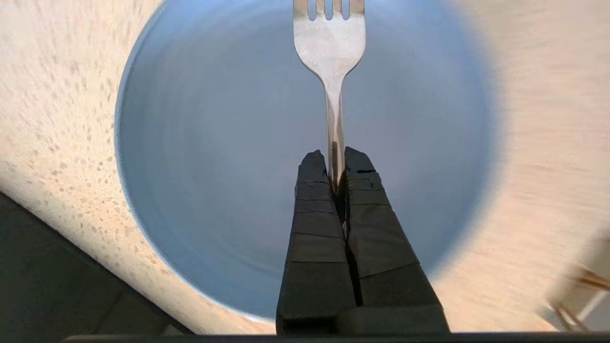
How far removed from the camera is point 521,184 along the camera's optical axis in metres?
0.174

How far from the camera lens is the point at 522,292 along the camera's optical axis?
184 millimetres

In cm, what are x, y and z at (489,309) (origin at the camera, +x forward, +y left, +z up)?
(18.8, -11.6, -8.3)

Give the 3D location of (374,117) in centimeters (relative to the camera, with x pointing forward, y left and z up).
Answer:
(17.3, -4.0, 3.2)

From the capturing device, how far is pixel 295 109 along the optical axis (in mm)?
175

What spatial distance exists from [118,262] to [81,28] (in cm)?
14.9

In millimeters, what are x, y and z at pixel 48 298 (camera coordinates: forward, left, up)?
(199, 164, -80)

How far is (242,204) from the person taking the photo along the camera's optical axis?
0.182m

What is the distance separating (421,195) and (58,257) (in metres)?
0.231

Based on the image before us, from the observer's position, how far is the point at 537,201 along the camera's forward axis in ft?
0.572

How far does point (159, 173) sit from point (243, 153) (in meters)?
0.048

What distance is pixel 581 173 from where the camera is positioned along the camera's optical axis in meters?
0.169

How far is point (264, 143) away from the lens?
0.584 ft

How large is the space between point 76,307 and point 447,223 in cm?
23.6

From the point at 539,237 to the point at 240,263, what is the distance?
175 millimetres

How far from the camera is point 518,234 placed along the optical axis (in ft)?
0.587

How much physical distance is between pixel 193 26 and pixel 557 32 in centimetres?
19.5

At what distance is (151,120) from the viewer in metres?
0.171
